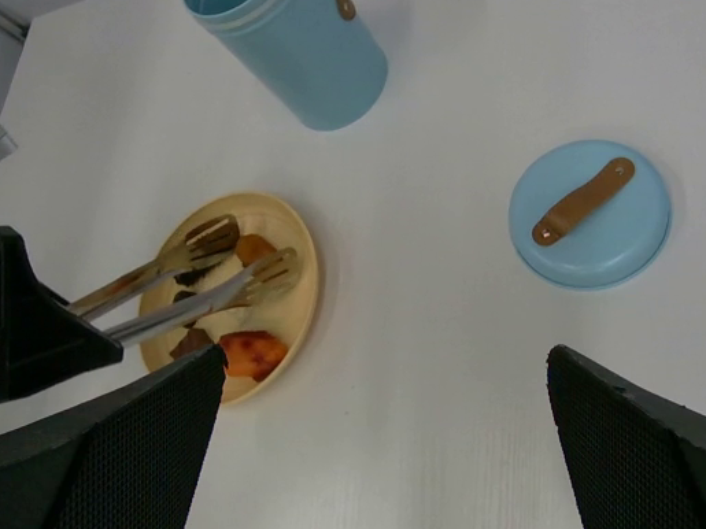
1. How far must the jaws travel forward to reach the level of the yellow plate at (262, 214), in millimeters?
286
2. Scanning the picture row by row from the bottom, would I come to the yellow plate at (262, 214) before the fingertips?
no
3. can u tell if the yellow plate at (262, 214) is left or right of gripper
left
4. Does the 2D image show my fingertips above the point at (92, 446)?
yes
